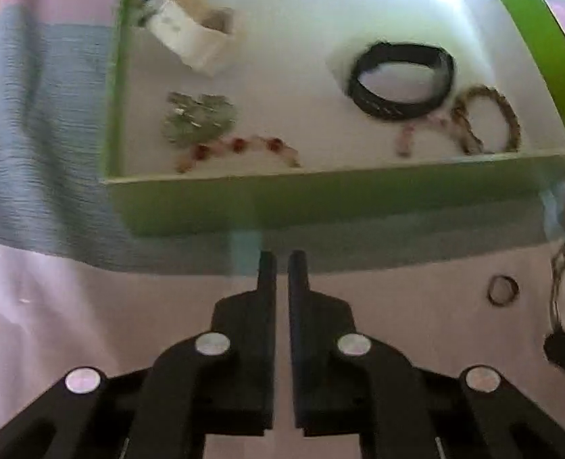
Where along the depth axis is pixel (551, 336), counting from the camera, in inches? 6.0 in.
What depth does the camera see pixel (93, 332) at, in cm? 17.9 cm.
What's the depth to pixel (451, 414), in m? 0.071 m.
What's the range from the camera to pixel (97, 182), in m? 0.201 m.
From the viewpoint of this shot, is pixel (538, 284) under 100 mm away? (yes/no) No.
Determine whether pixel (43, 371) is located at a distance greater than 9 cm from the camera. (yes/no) Yes.
